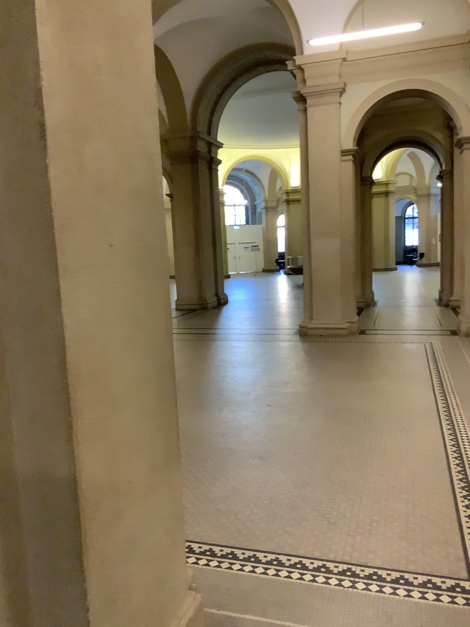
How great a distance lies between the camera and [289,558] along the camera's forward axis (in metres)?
2.69

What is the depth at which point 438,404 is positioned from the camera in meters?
4.89

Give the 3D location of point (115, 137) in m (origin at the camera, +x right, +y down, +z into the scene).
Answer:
(-0.36, -0.52, 1.59)

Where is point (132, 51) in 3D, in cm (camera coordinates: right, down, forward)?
(-32, -81, 166)

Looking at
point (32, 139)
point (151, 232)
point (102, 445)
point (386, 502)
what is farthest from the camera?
point (386, 502)

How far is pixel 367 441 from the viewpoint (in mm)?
4180

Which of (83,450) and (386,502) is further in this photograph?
(386,502)

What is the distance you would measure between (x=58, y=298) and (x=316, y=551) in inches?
82.9

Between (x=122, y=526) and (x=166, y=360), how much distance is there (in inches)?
23.5

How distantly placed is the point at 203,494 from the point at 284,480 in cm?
57

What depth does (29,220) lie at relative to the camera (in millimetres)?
1343

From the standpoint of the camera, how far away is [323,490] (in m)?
3.40

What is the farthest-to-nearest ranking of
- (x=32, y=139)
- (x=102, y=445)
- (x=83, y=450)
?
(x=102, y=445) > (x=83, y=450) > (x=32, y=139)

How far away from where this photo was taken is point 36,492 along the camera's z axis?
1.43 m

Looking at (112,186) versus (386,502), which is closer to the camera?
(112,186)

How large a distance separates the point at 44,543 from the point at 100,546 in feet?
0.52

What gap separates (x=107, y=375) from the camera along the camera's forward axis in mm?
1548

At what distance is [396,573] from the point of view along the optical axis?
252cm

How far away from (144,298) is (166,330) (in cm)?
21

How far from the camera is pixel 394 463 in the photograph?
374 centimetres

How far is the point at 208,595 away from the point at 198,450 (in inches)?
68.3

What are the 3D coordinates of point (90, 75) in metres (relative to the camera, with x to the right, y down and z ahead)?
(-0.40, -0.65, 1.47)
